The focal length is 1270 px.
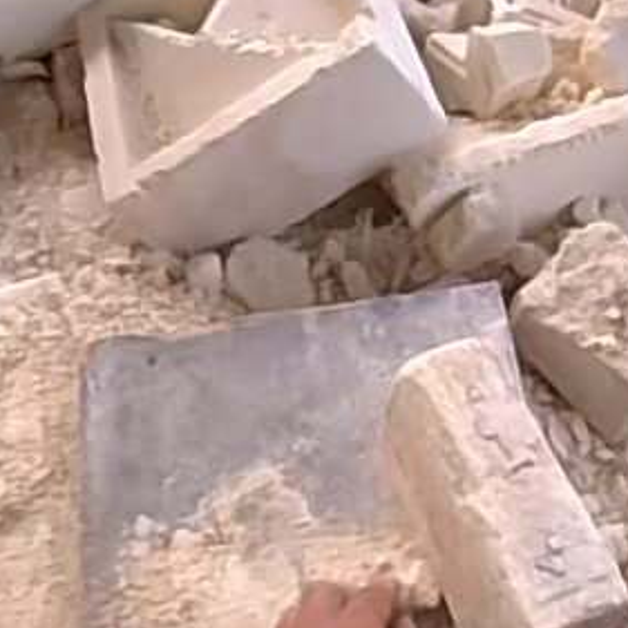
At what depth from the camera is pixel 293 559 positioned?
0.67 metres

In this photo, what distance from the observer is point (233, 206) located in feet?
2.64

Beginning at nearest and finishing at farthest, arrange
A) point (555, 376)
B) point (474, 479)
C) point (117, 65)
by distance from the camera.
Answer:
1. point (474, 479)
2. point (555, 376)
3. point (117, 65)

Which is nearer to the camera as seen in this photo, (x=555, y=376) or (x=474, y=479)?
(x=474, y=479)

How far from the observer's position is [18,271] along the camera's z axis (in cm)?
83.3

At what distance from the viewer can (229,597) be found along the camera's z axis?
0.66 m

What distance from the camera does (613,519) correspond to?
74.0 cm

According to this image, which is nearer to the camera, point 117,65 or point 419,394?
point 419,394

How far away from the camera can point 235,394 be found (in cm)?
72.3

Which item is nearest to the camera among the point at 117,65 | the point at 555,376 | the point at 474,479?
the point at 474,479

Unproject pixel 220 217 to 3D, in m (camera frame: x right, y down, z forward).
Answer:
(-0.060, -0.061, 0.810)

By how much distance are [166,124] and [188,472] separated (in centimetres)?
26.1

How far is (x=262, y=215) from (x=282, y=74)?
0.10 meters

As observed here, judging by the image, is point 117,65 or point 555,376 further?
point 117,65

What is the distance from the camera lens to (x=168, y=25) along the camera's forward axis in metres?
0.88

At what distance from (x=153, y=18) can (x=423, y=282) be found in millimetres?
268

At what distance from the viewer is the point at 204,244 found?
0.82 metres

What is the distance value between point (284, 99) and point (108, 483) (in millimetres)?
242

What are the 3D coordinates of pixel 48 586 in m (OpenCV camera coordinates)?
(-0.136, 0.138, 0.676)

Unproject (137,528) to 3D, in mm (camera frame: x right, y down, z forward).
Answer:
(-92, 111, 685)

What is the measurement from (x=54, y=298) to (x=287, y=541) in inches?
9.07

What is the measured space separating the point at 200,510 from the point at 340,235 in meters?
0.23

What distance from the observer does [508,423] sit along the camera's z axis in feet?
1.90
